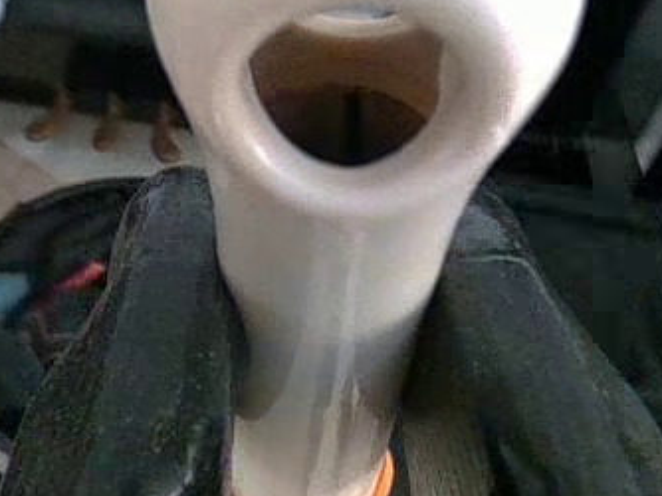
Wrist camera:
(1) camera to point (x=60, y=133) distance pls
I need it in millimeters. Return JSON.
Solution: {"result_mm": 1135}
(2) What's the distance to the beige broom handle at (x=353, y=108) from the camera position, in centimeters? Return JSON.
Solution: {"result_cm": 7.1}
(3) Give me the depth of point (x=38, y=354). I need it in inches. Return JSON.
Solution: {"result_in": 24.8}
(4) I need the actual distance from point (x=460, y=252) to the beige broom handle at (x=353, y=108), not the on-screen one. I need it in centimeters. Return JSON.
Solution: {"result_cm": 1.7}
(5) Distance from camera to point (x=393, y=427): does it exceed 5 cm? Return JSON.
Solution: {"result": true}
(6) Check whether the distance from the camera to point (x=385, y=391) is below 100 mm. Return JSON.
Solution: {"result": true}
